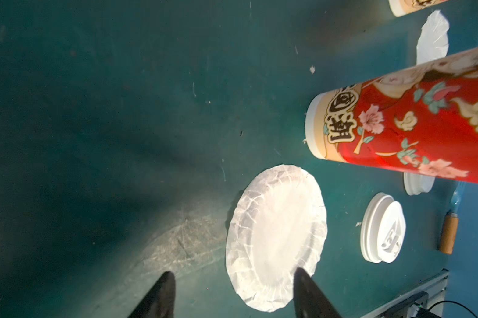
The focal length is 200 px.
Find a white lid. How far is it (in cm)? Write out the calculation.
Position in the image: (383, 224)
Endpoints: (375, 262), (391, 197)
Apparent size = √((391 - 375)² + (262 - 197)²) = 67 px
Physical size ≈ 8.4 cm
Depth = focal length · physical size / apparent size = 200 · 8.4 / 67 = 25.1 cm
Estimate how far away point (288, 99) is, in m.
0.17
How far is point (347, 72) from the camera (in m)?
0.21
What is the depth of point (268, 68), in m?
0.16
